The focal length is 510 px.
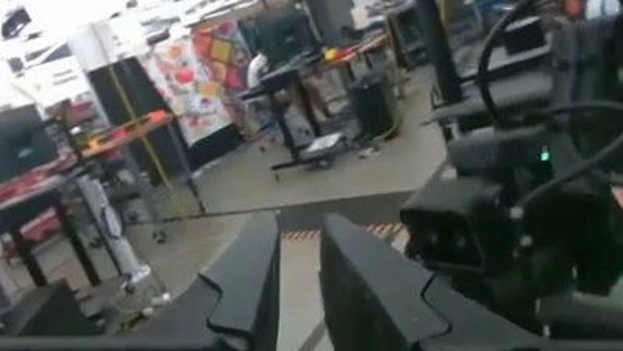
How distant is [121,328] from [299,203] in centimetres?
159.1

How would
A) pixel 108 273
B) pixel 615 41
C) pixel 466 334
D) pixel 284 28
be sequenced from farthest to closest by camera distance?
pixel 284 28
pixel 108 273
pixel 615 41
pixel 466 334

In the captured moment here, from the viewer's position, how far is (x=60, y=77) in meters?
4.64

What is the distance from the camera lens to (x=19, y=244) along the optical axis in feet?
9.61

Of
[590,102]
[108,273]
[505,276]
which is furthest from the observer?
[108,273]

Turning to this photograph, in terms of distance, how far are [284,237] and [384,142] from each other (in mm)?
1596

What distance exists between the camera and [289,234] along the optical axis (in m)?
3.48

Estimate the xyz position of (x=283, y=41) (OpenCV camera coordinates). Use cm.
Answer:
(-26.2, -119.9, 445.6)

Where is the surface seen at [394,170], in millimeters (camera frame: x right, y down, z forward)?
(597, -40, 3854)

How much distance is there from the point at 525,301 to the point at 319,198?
3596 millimetres

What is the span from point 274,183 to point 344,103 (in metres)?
1.29

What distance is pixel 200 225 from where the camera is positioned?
170.58 inches

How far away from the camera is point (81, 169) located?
3259 millimetres

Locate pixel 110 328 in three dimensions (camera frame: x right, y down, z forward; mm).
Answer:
(-1244, 942, 3036)

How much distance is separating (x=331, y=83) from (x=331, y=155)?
0.94m

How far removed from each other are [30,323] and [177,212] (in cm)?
272.6

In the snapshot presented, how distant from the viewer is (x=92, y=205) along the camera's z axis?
3.37 meters

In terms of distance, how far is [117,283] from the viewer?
3.50 metres

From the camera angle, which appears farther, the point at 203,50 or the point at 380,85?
the point at 203,50

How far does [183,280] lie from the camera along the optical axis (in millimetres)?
3417

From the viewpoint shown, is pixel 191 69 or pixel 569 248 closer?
pixel 569 248

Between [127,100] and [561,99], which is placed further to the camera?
[127,100]

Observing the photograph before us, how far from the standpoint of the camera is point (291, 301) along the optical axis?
105.19 inches
